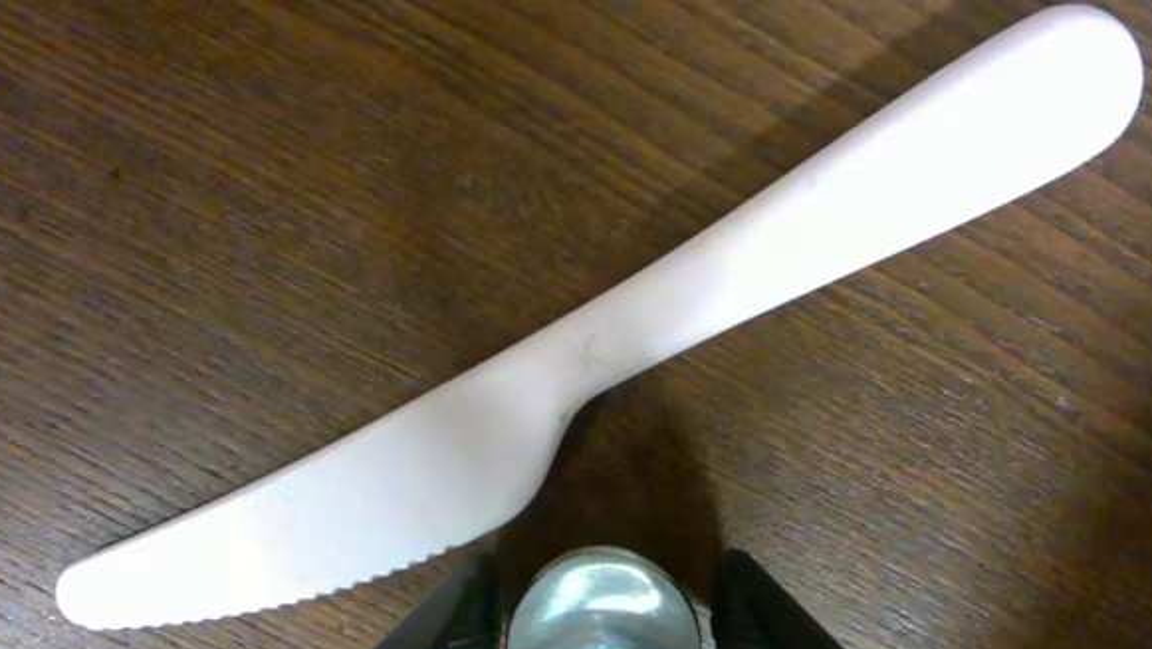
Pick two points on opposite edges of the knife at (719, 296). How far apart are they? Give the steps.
Actual span ≈ 17.4 cm
Endpoints: (147, 624), (1138, 56)
Span in pixels = √((1138 − 147)² + (624 − 56)²) = 1142 px
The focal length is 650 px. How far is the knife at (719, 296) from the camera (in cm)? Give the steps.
Depth = focal length × actual span ÷ span in pixels = 650 × 17.4 ÷ 1142 = 9.9 cm
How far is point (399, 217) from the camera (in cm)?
9.8
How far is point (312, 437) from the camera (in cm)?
10.0
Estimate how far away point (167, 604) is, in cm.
10.0
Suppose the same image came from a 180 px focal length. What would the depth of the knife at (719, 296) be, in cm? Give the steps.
Depth = focal length × actual span ÷ span in pixels = 180 × 17.4 ÷ 1142 = 2.7 cm
